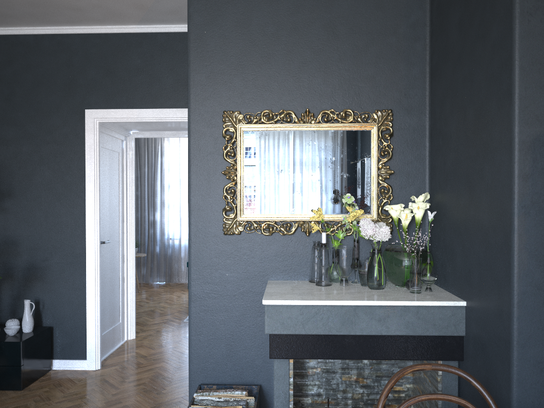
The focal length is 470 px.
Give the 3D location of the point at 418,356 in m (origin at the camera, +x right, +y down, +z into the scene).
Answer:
(0.73, 0.72, 2.34)

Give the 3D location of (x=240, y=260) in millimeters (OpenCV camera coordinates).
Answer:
(-195, 304, 2955)

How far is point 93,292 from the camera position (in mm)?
4114

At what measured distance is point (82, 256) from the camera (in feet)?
13.6

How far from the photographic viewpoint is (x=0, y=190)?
417 cm

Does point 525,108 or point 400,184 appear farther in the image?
point 400,184

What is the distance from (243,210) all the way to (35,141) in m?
2.35

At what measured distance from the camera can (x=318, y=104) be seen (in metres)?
2.92

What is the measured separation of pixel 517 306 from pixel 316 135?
5.02 ft

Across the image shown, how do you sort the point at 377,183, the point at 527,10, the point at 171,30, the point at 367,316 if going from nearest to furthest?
the point at 527,10 < the point at 367,316 < the point at 377,183 < the point at 171,30

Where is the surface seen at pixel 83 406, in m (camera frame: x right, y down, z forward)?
(-1.35, 1.40, 3.38)

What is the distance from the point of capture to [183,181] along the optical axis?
342 inches

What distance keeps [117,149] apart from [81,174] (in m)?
0.73

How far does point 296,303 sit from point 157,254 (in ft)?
22.4

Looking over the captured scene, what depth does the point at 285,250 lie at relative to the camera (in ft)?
9.65

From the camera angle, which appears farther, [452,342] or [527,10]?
[452,342]

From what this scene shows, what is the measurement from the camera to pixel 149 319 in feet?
19.6

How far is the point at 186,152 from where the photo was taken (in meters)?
8.64

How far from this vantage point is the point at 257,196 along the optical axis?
9.59ft

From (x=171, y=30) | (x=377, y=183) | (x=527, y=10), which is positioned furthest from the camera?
(x=171, y=30)

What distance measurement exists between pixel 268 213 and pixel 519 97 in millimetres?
1547

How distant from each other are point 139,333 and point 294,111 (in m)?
3.48
